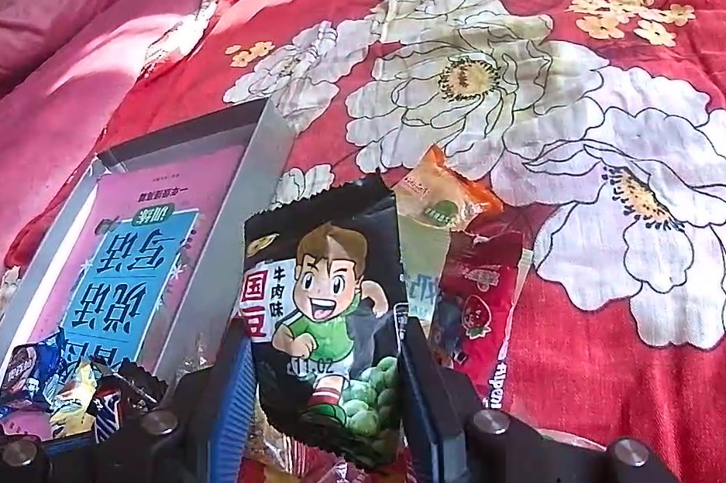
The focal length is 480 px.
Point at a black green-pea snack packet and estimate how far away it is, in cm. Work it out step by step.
Position in the image: (321, 304)
Edges: (250, 335), (405, 318)
Span in pixels = √((405 - 250)² + (335 - 318)²) = 156 px
Actual span ≈ 3.7 cm
Depth = focal length · actual span / span in pixels = 480 · 3.7 / 156 = 11.4 cm
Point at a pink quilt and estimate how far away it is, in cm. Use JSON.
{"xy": [15, 101], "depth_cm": 63.0}
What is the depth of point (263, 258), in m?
0.118
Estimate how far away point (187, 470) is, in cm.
6.9
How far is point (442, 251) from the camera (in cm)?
17.9
